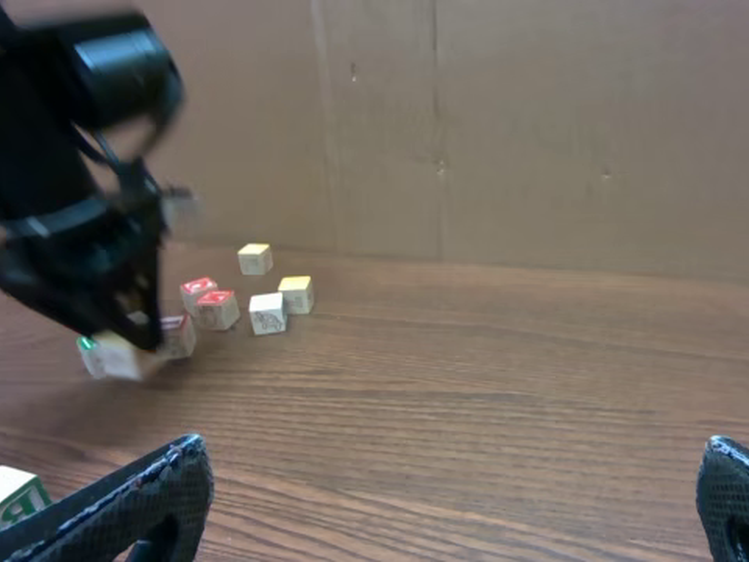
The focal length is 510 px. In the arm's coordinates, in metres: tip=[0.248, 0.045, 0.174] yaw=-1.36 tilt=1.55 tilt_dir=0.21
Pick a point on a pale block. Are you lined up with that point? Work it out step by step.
Pale block: at (266, 309)
Where the gripper would land if lowered straight down: below the picture
Gap right in the picture ≈ -0.184 m
Gap up in the picture ≈ 0.354 m
Picture right, in the arm's axes = (cos(yaw), sin(yaw)) = (cos(-1.36), sin(-1.36)) = (0.209, -0.978)
Picture up, in the arm's axes = (-sin(yaw), cos(yaw)) = (0.978, 0.209)
Move = gap right * picture right + gap up * picture up = -0.184 * (0.209, -0.978) + 0.354 * (0.978, 0.209) = (0.308, 0.254) m
New position = tip + move = (0.248, 0.045) + (0.308, 0.254) = (0.556, 0.299) m
Length of the move = sqrt(0.308^2 + 0.254^2) = 0.399 m
Lined up (within 0.02 m)? 0.399 >= 0.02, so no
